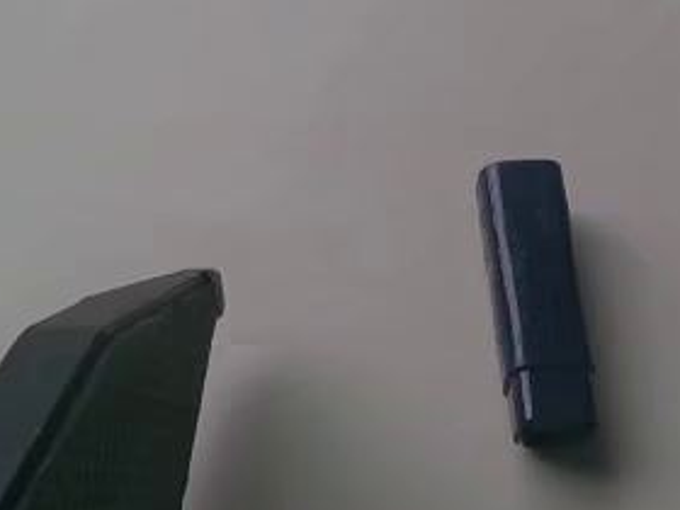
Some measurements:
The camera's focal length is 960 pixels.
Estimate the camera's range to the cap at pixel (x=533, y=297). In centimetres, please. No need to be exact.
11 cm
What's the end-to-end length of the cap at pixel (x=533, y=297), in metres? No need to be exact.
0.03 m
